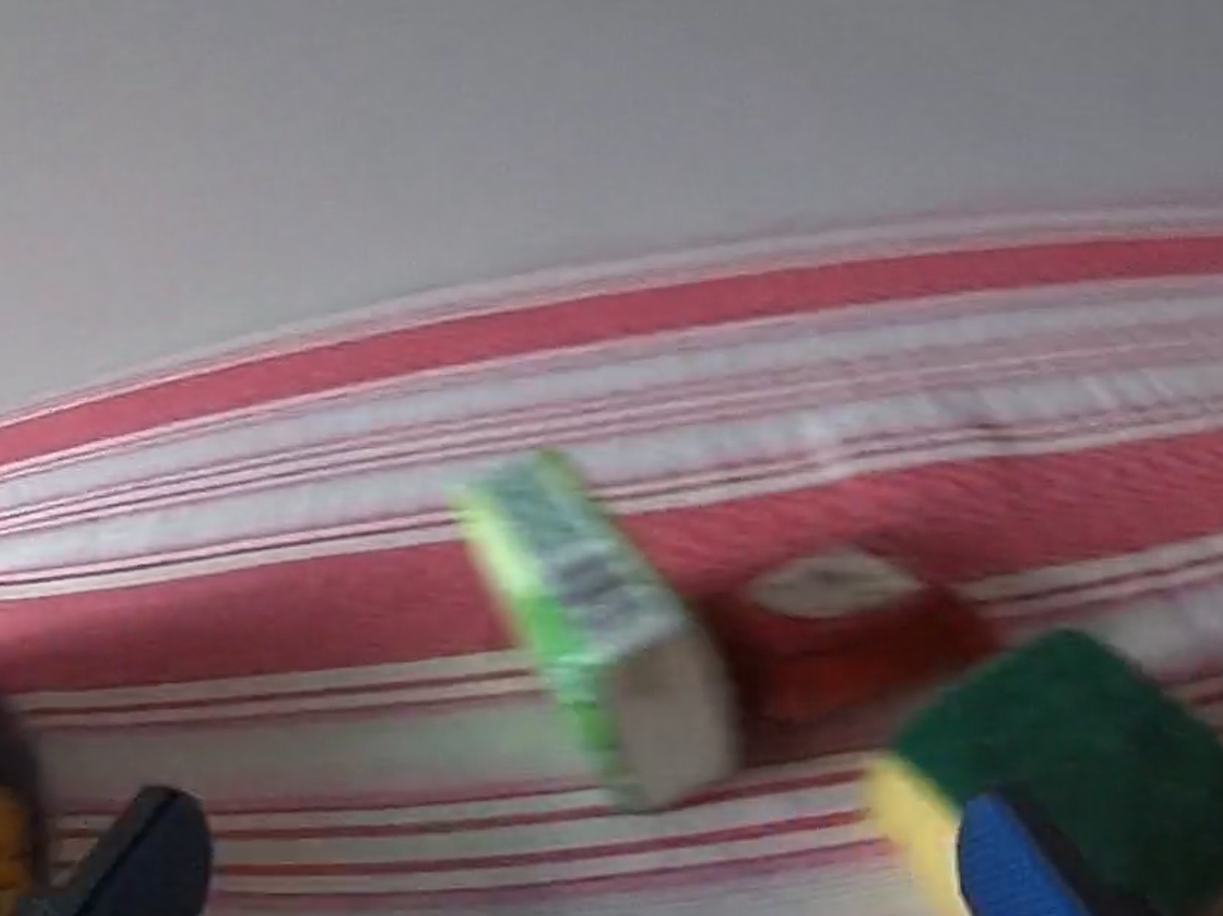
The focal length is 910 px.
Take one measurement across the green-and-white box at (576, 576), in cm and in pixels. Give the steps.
Actual size ≈ 7.7 cm
Edges: (508, 458), (701, 791)
Apparent size = √((701 - 508)² + (791 - 458)²) = 385 px
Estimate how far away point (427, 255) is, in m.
0.434
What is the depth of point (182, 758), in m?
0.206
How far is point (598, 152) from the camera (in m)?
0.404
